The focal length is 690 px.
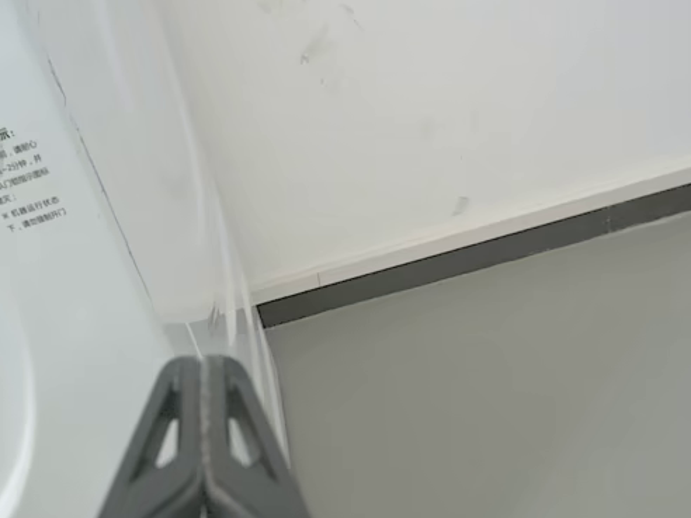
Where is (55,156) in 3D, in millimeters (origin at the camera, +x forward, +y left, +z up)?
(296, 128, 47)

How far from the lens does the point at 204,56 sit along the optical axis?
883 millimetres

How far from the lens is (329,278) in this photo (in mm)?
1039

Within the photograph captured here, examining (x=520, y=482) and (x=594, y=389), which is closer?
(x=520, y=482)

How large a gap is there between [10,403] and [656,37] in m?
0.892

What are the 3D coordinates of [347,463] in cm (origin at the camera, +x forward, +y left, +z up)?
(79.2, -0.3, -23.4)

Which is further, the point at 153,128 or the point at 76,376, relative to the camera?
the point at 153,128

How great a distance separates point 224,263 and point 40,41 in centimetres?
45.7

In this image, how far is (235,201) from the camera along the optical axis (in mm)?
972

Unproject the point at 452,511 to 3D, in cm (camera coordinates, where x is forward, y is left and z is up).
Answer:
(70.9, -10.7, -25.4)

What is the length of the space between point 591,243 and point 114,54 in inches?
31.85

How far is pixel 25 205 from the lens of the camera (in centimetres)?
30.2

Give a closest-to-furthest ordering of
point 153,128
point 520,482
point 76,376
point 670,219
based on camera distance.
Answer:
point 76,376 < point 153,128 < point 520,482 < point 670,219

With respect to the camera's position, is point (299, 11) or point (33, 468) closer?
point (33, 468)

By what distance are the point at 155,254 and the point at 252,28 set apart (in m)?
0.575

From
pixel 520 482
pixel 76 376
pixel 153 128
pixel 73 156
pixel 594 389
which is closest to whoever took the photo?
pixel 73 156

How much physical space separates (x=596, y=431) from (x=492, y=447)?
0.335 ft

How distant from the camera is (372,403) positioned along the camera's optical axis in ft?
2.875

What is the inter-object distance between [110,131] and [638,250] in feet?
2.765

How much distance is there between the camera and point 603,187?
1038 millimetres

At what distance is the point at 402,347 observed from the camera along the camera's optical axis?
961mm

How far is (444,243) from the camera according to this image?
40.51 inches

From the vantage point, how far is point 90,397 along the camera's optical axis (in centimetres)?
35.5
